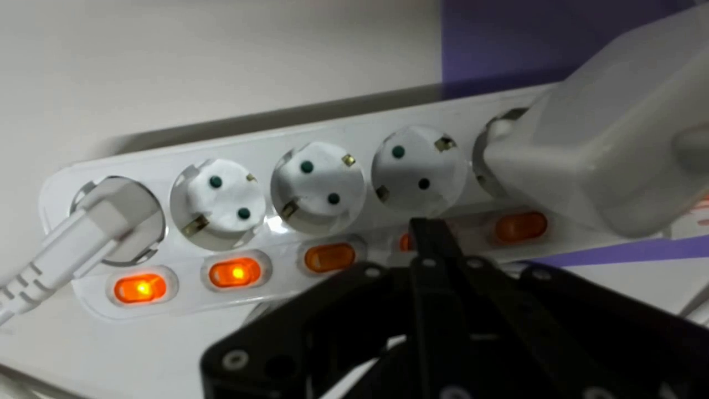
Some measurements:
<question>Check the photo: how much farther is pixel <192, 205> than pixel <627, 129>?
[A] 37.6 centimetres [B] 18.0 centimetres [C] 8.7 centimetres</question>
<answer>C</answer>
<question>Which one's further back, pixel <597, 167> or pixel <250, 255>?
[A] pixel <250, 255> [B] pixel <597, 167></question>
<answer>A</answer>
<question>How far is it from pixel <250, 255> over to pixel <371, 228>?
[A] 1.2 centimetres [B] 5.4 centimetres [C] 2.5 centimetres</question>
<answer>B</answer>
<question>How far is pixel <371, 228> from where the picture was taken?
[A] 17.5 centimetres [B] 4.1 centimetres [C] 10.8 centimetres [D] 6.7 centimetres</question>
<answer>A</answer>
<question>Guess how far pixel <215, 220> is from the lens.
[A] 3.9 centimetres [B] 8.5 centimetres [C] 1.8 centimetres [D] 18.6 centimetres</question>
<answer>D</answer>
